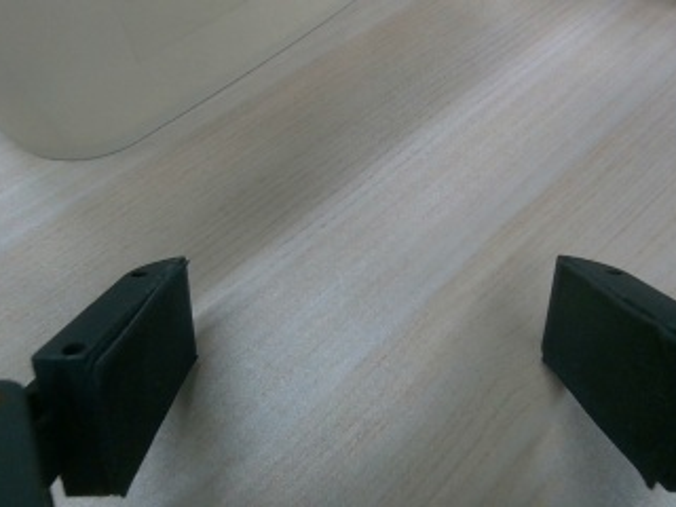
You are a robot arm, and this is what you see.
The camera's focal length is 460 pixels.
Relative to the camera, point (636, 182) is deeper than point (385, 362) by 1.1in.
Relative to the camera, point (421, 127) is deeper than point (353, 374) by 1.4in.
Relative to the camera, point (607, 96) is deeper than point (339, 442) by 2.1in.
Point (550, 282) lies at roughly 4.5in from the camera.
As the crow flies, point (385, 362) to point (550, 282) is 1.9in.
